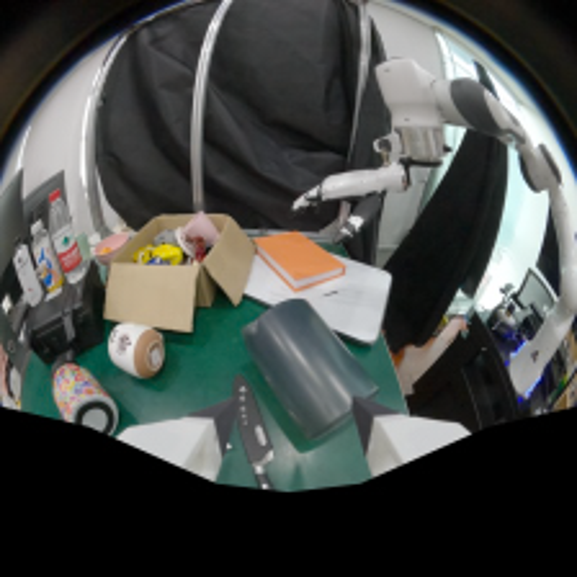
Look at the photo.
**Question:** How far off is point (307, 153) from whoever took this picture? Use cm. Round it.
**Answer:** Approx. 63cm.

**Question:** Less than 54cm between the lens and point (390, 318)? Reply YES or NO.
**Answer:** NO.

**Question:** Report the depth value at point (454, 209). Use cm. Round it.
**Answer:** Approx. 78cm.

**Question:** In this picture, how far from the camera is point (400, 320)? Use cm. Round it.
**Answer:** Approx. 126cm.

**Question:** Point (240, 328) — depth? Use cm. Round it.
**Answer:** Approx. 45cm.

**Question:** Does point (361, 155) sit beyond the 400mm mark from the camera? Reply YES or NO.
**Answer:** YES.

